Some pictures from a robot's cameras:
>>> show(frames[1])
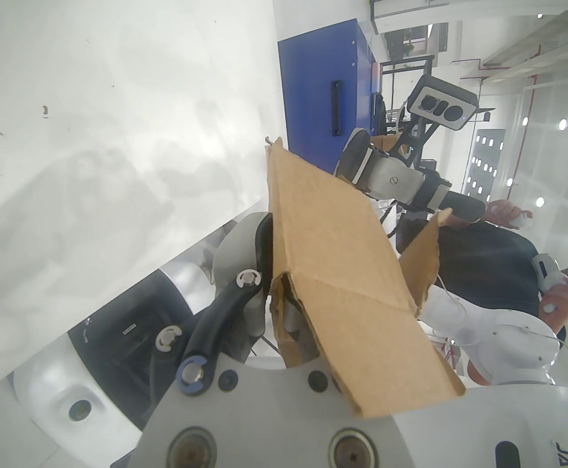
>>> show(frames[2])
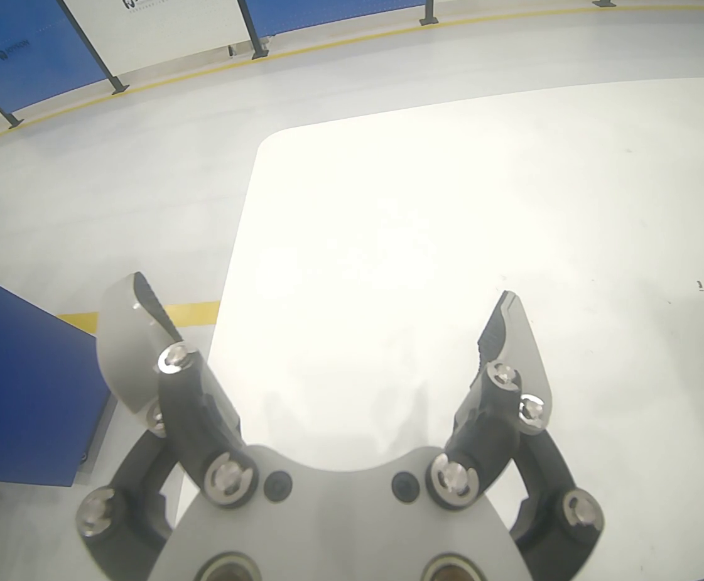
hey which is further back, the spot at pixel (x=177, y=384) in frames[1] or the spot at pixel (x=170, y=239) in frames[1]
The spot at pixel (x=170, y=239) in frames[1].
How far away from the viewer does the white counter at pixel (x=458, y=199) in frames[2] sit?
381 mm.
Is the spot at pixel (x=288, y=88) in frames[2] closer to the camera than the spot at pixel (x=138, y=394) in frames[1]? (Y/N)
N.
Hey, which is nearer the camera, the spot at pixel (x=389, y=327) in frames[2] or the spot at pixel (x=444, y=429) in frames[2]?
The spot at pixel (x=444, y=429) in frames[2].
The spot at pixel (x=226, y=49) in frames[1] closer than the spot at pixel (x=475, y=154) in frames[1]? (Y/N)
Y.
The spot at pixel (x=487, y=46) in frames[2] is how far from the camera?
1969 mm.
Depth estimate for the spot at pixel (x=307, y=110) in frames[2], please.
1909 mm.
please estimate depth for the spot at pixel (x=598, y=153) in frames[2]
374 mm.
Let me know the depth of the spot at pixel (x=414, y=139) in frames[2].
453 mm.
